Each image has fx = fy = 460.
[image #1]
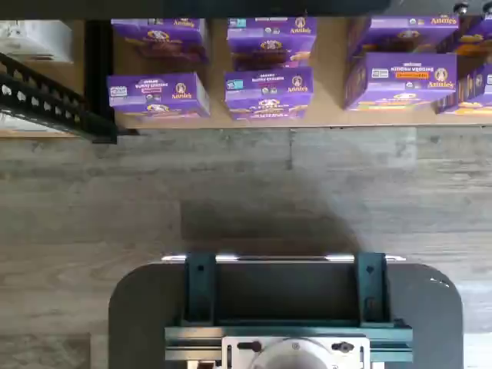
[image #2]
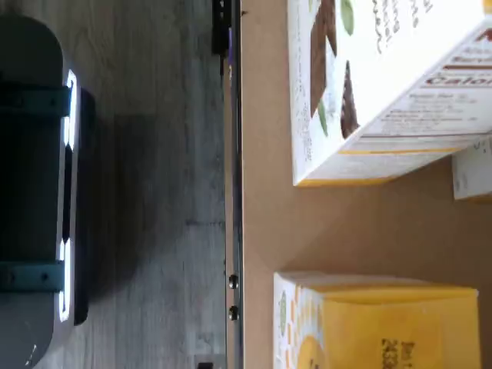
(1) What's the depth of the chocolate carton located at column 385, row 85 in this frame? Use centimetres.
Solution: 11.7 cm
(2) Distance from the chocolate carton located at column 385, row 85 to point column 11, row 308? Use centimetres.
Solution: 64.8 cm
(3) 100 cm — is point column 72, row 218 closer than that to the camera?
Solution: Yes
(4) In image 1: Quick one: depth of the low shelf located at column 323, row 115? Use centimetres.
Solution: 92.9 cm
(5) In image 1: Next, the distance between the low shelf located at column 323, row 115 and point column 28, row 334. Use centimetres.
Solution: 79.1 cm
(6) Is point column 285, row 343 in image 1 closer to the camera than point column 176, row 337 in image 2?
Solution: Yes
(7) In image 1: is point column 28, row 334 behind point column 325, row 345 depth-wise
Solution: Yes
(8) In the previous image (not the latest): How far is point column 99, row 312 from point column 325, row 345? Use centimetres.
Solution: 60.1 cm
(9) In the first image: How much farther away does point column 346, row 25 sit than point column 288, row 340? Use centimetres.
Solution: 32.9 cm
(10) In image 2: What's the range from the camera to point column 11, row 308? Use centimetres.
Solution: 62.7 cm
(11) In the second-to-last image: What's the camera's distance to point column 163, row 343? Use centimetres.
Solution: 67.0 cm
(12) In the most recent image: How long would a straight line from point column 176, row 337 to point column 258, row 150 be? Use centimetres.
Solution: 77.0 cm
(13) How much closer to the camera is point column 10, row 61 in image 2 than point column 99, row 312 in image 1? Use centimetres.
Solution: 35.5 cm
